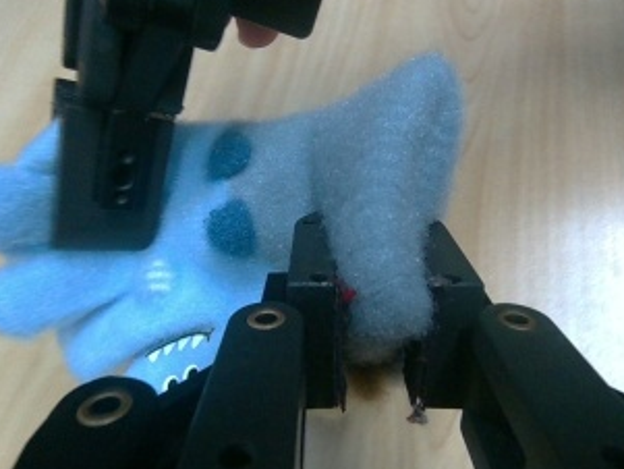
Estimate the distance from the camera to point (388, 65). Estimated at 9.8 inches.
distance from camera to point (500, 86)? About 8.8 inches.
Of point (13, 353) and point (544, 368), which one is farther from the camera? That would be point (13, 353).
